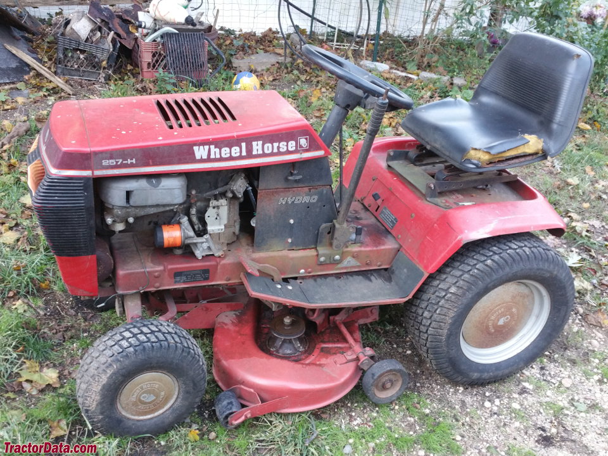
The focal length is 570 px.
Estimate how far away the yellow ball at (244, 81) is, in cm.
545.3
